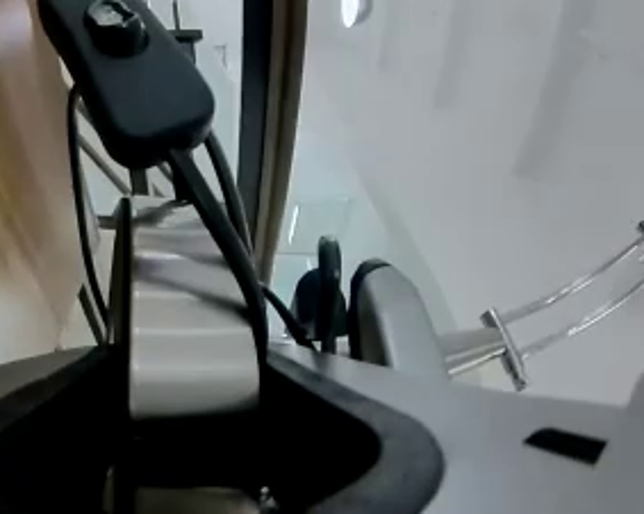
Operator: Pixel x=269, y=26 closer than 0.2 m to the lens? Write 1 for yes and 0 for no.
Robot: 0
Operator: Which has the lower depth value, pixel x=35, y=289 or pixel x=155, y=78?
Robot: The closer one is pixel x=155, y=78.
Operator: What depth does the camera see pixel x=103, y=92 at? (in metres)
Robot: It's roughly 0.074 m from the lens.
Operator: I want the depth gap: how far behind pixel x=203, y=401 is pixel x=449, y=37? (in metres)
Robot: Something like 3.316 m.
Operator: depth of pixel x=7, y=103
(in metres)
Robot: It's 0.178 m away.
Operator: Please estimate how far pixel x=155, y=78 lies from pixel x=269, y=26. (in metres)
Robot: Best guess: 0.346 m.
Operator: What distance separates pixel x=35, y=289 from pixel x=103, y=92? (in metres)
Robot: About 0.294 m apart.
